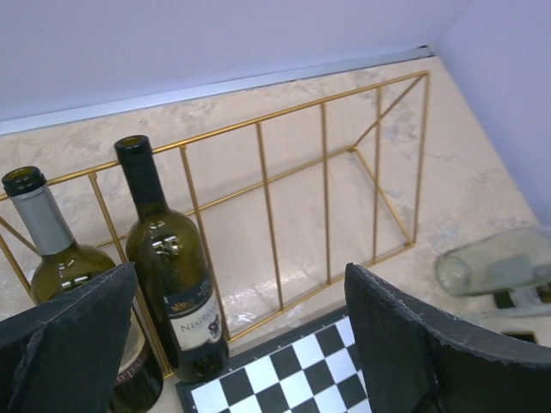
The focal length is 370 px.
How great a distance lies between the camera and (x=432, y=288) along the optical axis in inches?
24.28

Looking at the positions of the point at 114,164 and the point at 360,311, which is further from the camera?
the point at 114,164

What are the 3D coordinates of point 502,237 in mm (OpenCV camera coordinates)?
(314, 44, 523)

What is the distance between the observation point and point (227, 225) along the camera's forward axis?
1.805 ft

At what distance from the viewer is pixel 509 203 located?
0.74m

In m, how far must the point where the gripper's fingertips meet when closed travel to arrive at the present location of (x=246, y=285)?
0.39

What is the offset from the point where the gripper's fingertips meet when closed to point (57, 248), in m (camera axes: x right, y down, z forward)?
(-0.165, 0.009, 0.146)

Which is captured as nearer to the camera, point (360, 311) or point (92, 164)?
point (360, 311)

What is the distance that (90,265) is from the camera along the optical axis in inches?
12.35

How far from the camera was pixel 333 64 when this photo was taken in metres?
0.74

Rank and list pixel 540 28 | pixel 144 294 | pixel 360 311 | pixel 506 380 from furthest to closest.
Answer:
pixel 540 28
pixel 144 294
pixel 360 311
pixel 506 380

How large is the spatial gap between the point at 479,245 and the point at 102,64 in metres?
0.60

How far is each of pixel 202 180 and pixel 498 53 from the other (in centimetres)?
63.6

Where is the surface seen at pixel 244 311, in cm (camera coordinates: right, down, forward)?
(-4.3, 14.7, 51.3)

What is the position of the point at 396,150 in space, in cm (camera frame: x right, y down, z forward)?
(22.5, -10.5, 70.0)

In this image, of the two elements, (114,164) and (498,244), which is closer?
(114,164)

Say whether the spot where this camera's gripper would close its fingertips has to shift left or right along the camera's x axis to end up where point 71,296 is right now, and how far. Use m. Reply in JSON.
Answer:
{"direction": "left", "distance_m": 0.044}

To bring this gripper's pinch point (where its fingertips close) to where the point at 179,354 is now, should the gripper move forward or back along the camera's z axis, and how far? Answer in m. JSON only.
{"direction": "forward", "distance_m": 0.249}

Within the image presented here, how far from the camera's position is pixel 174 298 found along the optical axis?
35.0 centimetres

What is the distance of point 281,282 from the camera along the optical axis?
545 mm

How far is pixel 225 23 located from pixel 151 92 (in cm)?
16.4

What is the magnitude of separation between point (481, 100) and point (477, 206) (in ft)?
0.81

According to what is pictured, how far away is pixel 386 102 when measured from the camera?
0.74 meters

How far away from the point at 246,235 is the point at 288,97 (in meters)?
0.27

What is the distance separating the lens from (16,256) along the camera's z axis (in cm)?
45.4

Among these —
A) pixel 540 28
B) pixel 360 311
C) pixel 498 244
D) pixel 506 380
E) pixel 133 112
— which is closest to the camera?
pixel 506 380

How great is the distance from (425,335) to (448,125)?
779 millimetres
